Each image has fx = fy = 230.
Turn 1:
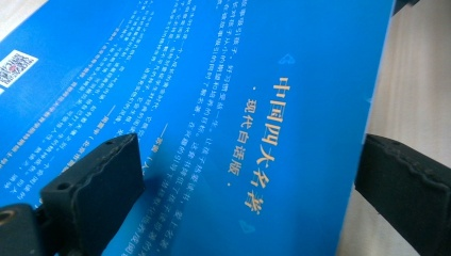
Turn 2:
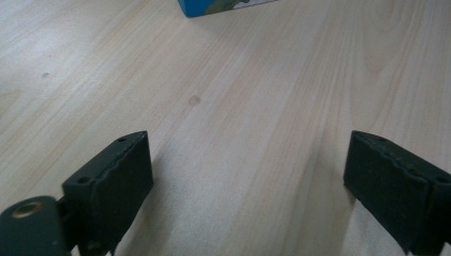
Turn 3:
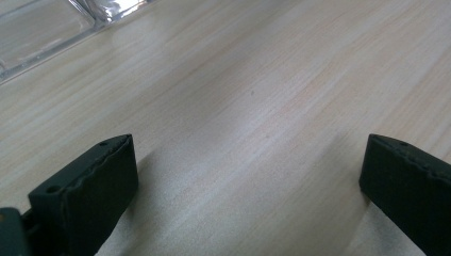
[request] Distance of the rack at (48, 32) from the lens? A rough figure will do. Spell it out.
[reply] five inches
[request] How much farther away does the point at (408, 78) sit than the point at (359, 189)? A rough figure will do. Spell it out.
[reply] one inch
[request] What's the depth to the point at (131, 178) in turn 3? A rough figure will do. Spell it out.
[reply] three inches
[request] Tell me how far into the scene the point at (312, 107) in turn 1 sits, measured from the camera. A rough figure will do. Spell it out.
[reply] three inches
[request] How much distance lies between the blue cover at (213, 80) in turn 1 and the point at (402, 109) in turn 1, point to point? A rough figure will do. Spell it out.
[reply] four inches
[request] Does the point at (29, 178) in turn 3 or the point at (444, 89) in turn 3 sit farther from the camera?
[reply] the point at (444, 89) in turn 3
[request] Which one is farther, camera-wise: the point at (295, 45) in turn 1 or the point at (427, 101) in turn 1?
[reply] the point at (427, 101) in turn 1
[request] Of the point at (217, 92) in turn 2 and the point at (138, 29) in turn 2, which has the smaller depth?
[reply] the point at (217, 92) in turn 2
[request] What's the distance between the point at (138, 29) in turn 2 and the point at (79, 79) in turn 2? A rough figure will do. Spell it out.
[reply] two inches
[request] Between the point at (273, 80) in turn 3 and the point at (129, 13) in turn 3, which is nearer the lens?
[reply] the point at (273, 80) in turn 3
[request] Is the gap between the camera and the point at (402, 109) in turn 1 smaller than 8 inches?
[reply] yes
